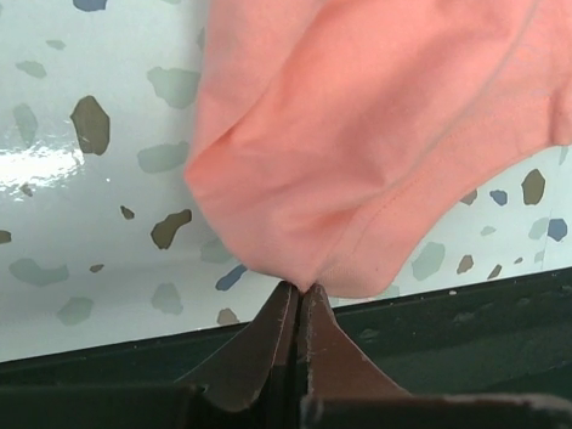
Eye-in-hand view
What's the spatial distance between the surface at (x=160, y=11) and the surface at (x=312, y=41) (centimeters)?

5.4

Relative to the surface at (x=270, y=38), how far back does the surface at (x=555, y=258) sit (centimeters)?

8.6

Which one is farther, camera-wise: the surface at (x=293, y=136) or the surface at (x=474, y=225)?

surface at (x=474, y=225)

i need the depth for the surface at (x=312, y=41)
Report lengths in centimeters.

17.6

